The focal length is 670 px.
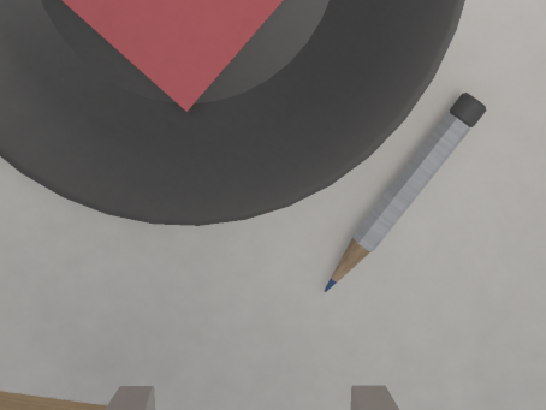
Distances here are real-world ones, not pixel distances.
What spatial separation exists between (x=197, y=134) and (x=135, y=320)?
8.1 centimetres

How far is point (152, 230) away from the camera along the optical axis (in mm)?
255

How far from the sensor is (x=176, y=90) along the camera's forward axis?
0.763 feet

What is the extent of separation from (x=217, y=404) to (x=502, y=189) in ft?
0.47

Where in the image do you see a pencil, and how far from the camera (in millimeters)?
(410, 183), 240 millimeters

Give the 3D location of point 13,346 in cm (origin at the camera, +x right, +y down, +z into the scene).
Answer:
(-10.5, 5.7, 26.9)

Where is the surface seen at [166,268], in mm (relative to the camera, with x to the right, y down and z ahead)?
(-41, 25, 259)

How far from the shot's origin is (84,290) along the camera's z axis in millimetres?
262

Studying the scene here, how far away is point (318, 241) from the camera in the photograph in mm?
256

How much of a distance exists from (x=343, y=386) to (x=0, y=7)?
190 millimetres

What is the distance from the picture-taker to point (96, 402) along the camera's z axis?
275 mm

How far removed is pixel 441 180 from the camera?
24.9cm

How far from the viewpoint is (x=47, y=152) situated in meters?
0.23

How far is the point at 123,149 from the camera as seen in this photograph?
0.23 meters

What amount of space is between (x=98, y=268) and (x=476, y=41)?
162 millimetres

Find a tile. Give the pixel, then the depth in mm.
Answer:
(177, 6), 225 mm
